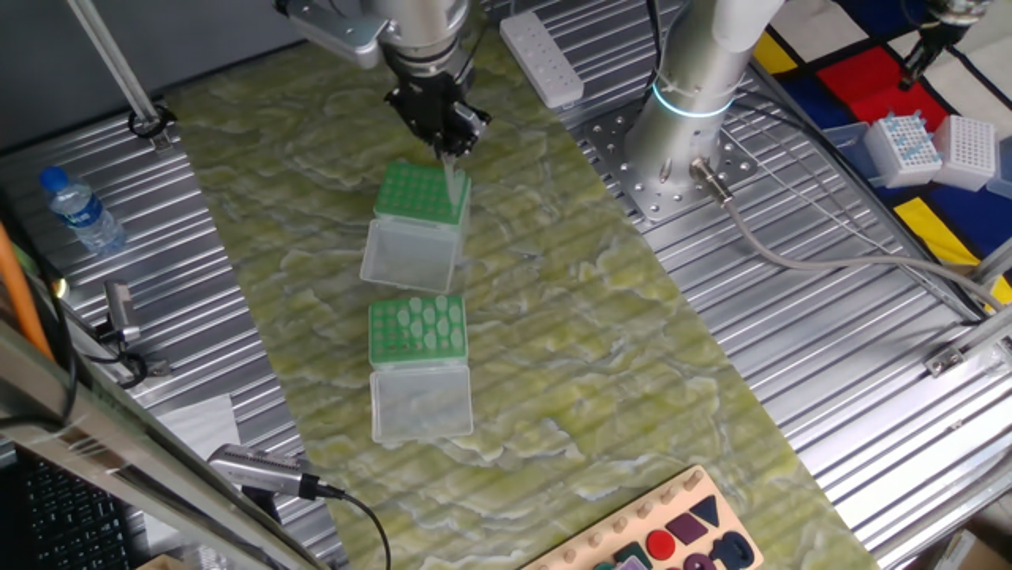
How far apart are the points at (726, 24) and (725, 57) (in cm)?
6.9
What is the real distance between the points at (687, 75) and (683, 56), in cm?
2.9
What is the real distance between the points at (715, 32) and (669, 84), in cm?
12.7
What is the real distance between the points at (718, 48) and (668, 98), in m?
0.127
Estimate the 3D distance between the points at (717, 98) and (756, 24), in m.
0.135
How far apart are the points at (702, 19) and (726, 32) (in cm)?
3.5
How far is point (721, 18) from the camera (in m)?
0.904
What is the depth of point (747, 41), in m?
0.962
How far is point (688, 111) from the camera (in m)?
1.071
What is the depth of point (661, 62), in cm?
105.3
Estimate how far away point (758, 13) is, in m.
0.911
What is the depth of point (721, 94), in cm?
104.3
